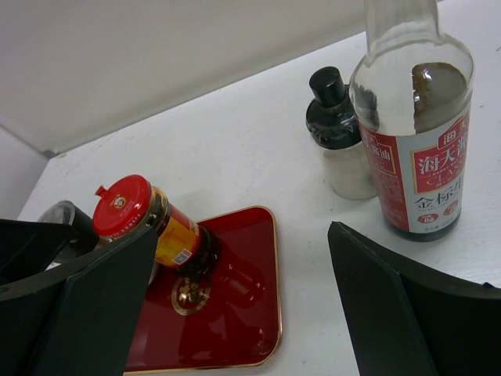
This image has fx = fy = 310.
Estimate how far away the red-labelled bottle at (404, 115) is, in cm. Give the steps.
Real size ≈ 6.3 cm
Endpoints: (355, 112), (469, 119)
Apparent size = sqrt((469 - 355)^2 + (119 - 112)^2) = 114 px
Distance = focal length * real size / apparent size = 310 * 6.3 / 114 = 17.1 cm
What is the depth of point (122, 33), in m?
0.540
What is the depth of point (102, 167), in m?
0.629
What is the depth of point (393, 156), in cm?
19.1
